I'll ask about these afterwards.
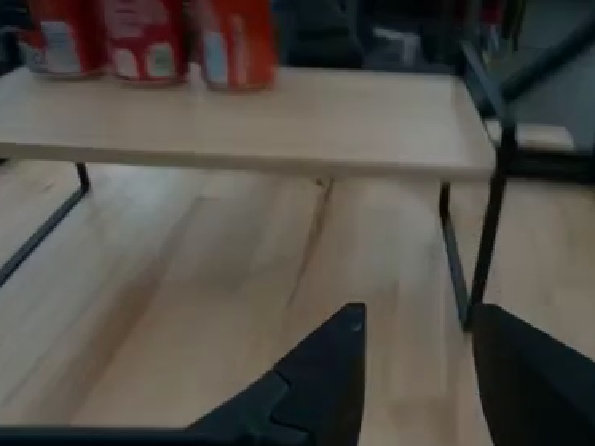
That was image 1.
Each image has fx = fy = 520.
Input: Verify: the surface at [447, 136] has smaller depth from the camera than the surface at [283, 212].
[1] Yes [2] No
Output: [1] Yes
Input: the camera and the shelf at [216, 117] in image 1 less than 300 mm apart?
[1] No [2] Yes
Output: [1] No
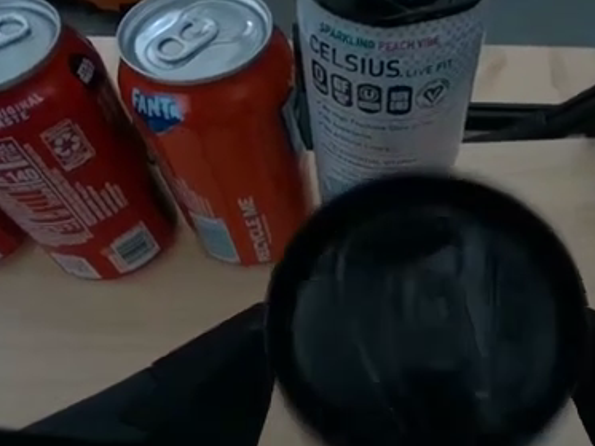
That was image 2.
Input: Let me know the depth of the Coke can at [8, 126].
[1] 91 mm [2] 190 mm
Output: [2] 190 mm
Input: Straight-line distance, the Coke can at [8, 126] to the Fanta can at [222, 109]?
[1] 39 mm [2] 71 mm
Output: [2] 71 mm
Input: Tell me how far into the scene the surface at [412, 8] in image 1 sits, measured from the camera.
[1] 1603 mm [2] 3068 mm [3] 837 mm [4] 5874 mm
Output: [2] 3068 mm
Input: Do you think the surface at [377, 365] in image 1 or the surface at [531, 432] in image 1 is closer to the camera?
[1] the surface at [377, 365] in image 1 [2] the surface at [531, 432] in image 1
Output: [2] the surface at [531, 432] in image 1
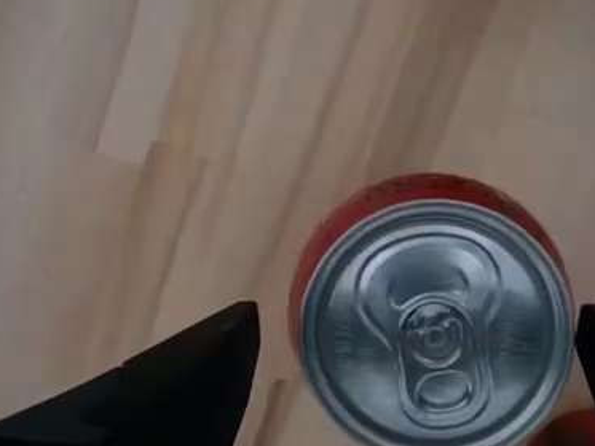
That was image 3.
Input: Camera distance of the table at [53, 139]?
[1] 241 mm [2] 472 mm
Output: [1] 241 mm
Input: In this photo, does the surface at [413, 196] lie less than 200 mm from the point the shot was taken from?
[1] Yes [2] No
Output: [1] Yes
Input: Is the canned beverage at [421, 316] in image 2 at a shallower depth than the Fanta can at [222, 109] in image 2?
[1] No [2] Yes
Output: [2] Yes
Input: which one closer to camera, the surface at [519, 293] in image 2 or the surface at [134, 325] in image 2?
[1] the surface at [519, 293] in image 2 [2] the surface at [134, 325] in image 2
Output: [1] the surface at [519, 293] in image 2
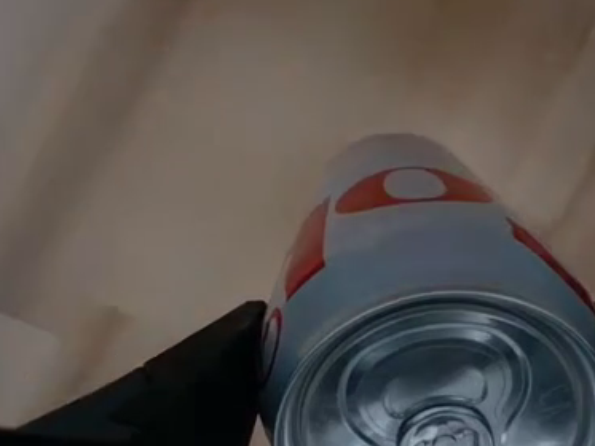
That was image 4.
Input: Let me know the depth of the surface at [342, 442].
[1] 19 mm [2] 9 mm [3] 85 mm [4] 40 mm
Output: [3] 85 mm
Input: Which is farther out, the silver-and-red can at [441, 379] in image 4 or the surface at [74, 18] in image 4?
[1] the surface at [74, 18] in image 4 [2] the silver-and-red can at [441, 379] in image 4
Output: [1] the surface at [74, 18] in image 4
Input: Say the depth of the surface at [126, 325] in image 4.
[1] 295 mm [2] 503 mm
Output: [1] 295 mm
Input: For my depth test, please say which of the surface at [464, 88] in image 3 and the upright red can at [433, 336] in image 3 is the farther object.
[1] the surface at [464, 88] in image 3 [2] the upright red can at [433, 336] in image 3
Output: [1] the surface at [464, 88] in image 3
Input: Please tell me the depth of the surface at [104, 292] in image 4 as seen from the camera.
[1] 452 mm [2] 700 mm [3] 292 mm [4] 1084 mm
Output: [3] 292 mm
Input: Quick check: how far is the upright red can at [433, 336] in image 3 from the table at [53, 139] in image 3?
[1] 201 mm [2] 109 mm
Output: [1] 201 mm
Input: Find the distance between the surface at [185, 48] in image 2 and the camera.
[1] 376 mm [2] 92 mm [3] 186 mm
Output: [3] 186 mm
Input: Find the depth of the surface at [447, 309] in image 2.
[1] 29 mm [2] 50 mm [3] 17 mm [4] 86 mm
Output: [4] 86 mm
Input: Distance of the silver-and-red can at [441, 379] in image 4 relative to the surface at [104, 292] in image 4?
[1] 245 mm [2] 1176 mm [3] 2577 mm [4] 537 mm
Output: [1] 245 mm
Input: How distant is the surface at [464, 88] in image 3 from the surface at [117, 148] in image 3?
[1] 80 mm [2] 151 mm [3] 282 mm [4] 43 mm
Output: [2] 151 mm
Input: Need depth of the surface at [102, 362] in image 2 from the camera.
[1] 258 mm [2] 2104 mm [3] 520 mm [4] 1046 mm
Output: [1] 258 mm
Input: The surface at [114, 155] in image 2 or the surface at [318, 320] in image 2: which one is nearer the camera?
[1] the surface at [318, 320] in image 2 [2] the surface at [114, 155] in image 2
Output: [1] the surface at [318, 320] in image 2
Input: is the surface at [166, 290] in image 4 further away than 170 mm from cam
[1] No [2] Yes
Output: [2] Yes
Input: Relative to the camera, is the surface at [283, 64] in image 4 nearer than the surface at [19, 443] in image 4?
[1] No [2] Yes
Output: [1] No
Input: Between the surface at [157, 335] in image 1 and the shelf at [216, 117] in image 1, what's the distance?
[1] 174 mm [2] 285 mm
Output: [1] 174 mm
